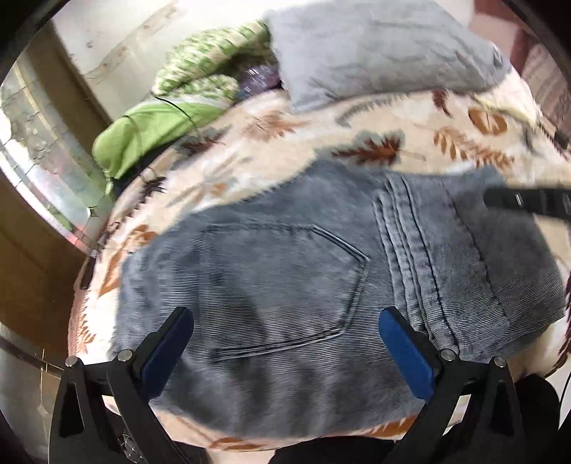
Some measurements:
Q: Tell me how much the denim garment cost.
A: The photo doesn't show what the denim garment cost, so I can't tell.
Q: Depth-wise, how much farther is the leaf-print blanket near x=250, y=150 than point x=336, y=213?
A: 0.162 metres.
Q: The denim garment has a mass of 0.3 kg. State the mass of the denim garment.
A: The denim garment has a mass of 0.3 kg.
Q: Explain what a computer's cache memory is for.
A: Cache memory keeps frequently used data close to the processor so it can be reached faster.
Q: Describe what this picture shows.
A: A black gripper with blue pads reaches toward a grey-blue denim garment spread on a leaf-patterned cover, with a grey pillow and some green patterned fabric behind it.
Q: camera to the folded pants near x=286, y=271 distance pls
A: 0.171 metres.
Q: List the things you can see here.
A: Denim garment, leaf-print cover, grey pillow, green patterned fabric, black cable, gripper fingers
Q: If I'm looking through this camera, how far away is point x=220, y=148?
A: 0.427 metres.
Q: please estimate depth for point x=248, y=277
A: 0.168 metres.
